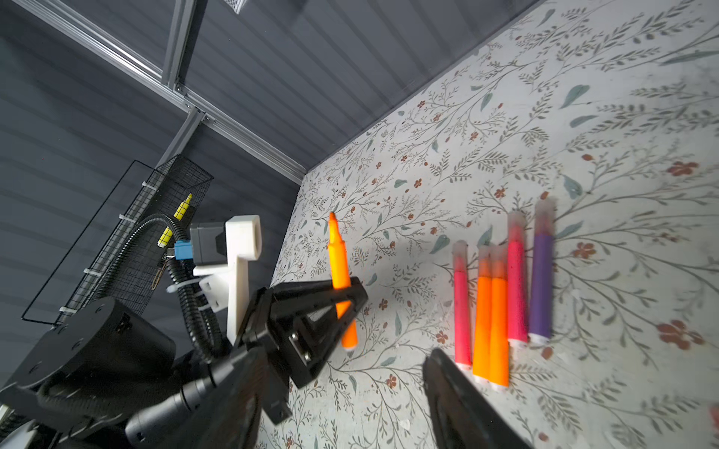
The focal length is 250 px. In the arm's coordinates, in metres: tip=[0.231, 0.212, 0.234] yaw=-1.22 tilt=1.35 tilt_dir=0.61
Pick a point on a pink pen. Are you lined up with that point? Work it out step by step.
Pink pen: at (515, 219)
Going straight down, the gripper lands at: (549, 421)
Error right in the picture: about 0.055 m (measured in the arm's xy plane; from this camera angle, the point appears left of the landing spot)
Error up in the picture: about 0.163 m
Picture right, in the arm's axes = (cos(yaw), sin(yaw)) = (cos(-1.22), sin(-1.22)) = (0.344, -0.939)
Picture up, in the arm's axes = (-sin(yaw), cos(yaw)) = (0.939, 0.344)
Move = error right * picture right + error up * picture up = 0.055 * (0.344, -0.939) + 0.163 * (0.939, 0.344) = (0.172, 0.004) m
Goal = tip + move = (0.231, 0.212) + (0.172, 0.004) = (0.403, 0.216) m
Length of the move = sqrt(0.172^2 + 0.004^2) = 0.172 m
Lined up (within 0.02 m)? 0.172 >= 0.02, so no
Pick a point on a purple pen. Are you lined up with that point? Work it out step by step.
Purple pen: at (540, 303)
Going straight down, the gripper lands at: (549, 421)
Error right in the picture: about 0.037 m (measured in the arm's xy plane; from this camera angle, the point appears left of the landing spot)
Error up in the picture: about 0.076 m
Picture right, in the arm's axes = (cos(yaw), sin(yaw)) = (cos(-1.22), sin(-1.22)) = (0.344, -0.939)
Picture up, in the arm's axes = (-sin(yaw), cos(yaw)) = (0.939, 0.344)
Move = error right * picture right + error up * picture up = 0.037 * (0.344, -0.939) + 0.076 * (0.939, 0.344) = (0.084, -0.009) m
Goal = tip + move = (0.231, 0.212) + (0.084, -0.009) = (0.315, 0.203) m
Length of the move = sqrt(0.084^2 + (-0.009)^2) = 0.084 m
Lined up (within 0.02 m)? 0.084 >= 0.02, so no
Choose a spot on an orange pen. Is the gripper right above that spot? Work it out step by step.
Orange pen: at (335, 248)
Going straight down, the gripper lands at: (549, 421)
Error right in the picture: about -0.053 m
Error up in the picture: about 0.100 m
Picture right, in the arm's axes = (cos(yaw), sin(yaw)) = (cos(-1.22), sin(-1.22)) = (0.344, -0.939)
Picture up, in the arm's axes = (-sin(yaw), cos(yaw)) = (0.939, 0.344)
Move = error right * picture right + error up * picture up = -0.053 * (0.344, -0.939) + 0.100 * (0.939, 0.344) = (0.076, 0.084) m
Goal = tip + move = (0.231, 0.212) + (0.076, 0.084) = (0.307, 0.296) m
Length of the move = sqrt(0.076^2 + 0.084^2) = 0.113 m
Lined up (within 0.02 m)? 0.113 >= 0.02, so no
